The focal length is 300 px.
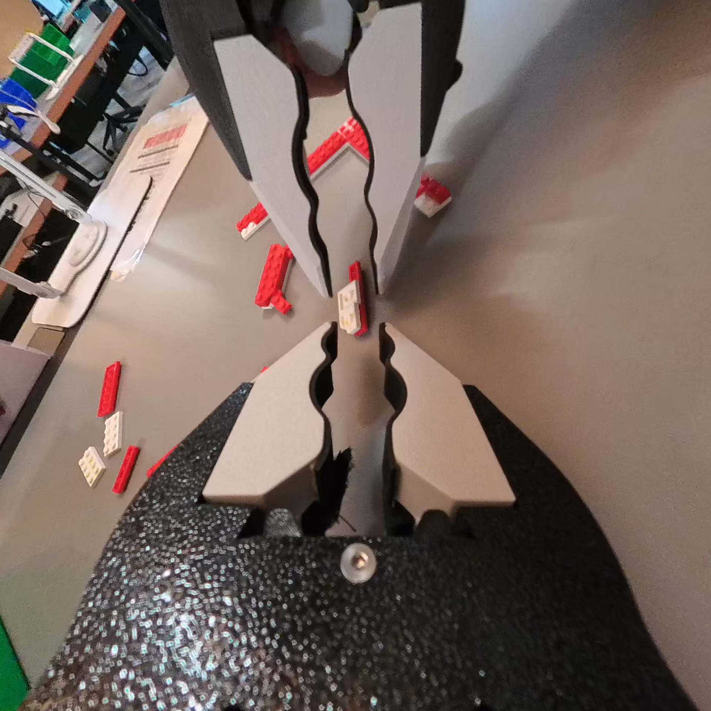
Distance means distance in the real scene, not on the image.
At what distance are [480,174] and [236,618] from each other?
212mm

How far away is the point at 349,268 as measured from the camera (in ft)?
0.61

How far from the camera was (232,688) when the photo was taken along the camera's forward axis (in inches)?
1.49

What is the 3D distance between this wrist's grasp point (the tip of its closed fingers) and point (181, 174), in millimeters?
362

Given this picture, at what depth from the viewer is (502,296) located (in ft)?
0.47

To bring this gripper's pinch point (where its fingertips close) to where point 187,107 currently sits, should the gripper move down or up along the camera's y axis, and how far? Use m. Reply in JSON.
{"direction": "up", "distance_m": 0.340}

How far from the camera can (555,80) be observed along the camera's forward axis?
170 mm

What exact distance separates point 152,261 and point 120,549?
0.34m

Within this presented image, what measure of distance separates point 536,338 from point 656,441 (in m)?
0.05

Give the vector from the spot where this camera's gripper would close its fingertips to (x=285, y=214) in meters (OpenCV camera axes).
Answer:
(-0.031, -0.046, -0.022)

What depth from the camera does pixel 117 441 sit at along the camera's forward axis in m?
0.23

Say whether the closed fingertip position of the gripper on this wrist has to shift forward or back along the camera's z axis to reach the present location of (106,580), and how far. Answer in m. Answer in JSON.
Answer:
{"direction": "back", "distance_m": 0.102}

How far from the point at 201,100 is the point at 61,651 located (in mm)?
150

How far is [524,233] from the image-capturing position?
14.9 centimetres

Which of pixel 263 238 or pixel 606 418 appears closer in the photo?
pixel 606 418

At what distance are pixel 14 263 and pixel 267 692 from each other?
5.701ft

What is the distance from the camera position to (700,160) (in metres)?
0.12

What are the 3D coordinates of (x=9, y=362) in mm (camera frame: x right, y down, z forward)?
(-380, 8, 327)

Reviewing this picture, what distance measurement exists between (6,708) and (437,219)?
383mm

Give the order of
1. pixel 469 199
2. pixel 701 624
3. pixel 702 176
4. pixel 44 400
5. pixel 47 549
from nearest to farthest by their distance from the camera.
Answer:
pixel 701 624 → pixel 702 176 → pixel 469 199 → pixel 47 549 → pixel 44 400

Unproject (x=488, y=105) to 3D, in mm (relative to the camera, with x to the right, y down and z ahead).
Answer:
(83, -155, 186)

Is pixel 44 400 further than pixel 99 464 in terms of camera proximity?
Yes

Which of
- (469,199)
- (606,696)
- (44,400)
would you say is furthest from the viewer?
(44,400)

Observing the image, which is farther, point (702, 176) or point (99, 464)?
point (99, 464)

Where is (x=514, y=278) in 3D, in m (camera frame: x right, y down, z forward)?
(0.076, -0.037, 0.143)

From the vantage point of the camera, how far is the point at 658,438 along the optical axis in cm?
10.3

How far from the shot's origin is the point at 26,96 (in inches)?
52.60
